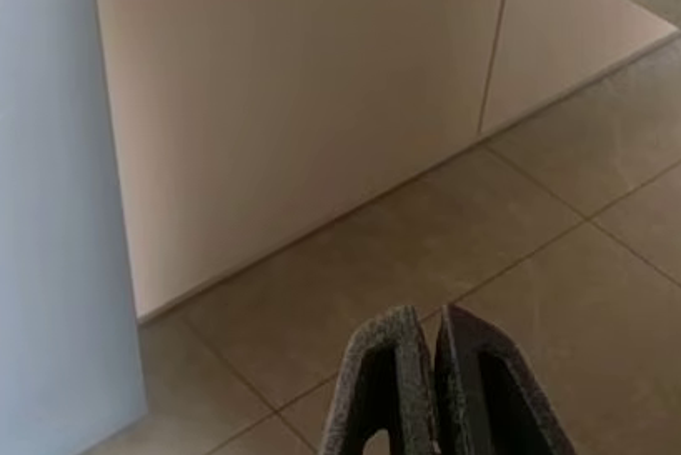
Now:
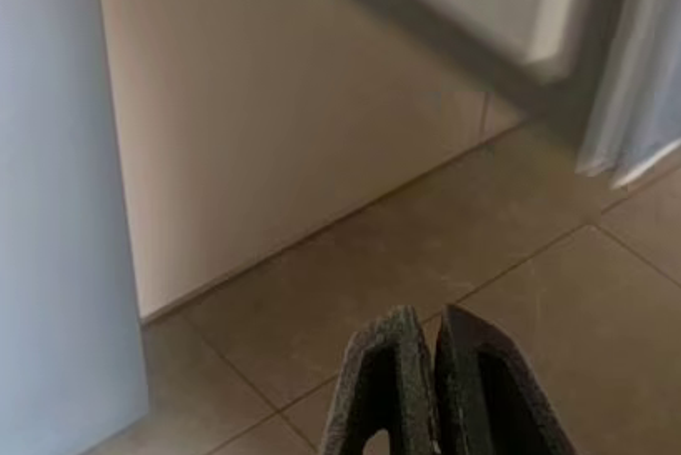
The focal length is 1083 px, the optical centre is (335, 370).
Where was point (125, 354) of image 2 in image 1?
[122, 355]
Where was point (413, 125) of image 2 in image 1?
[411, 124]
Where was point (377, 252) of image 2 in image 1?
[375, 251]
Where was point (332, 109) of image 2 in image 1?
[330, 108]
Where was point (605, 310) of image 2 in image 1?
[603, 310]
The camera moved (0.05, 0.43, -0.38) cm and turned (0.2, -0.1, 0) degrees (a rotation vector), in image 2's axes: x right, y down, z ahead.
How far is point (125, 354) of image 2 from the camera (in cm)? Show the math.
Same point in image 1: (122, 355)
Lens distortion: small
With the camera's turn undone = (122, 355) rotated by (-0.2, 0.1, 0) degrees = (124, 359)
Shift in y = 359 - 354 = 5 px, too small to triangulate
Depth: about 124.6 cm
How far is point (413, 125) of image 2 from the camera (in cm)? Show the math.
Same point in image 1: (411, 124)
Lens distortion: small
With the camera's turn undone = (411, 124) rotated by (-0.2, 0.1, 0) degrees = (413, 128)
Shift in y = 128 - 125 = 3 px, too small to triangulate
Depth: about 149.9 cm
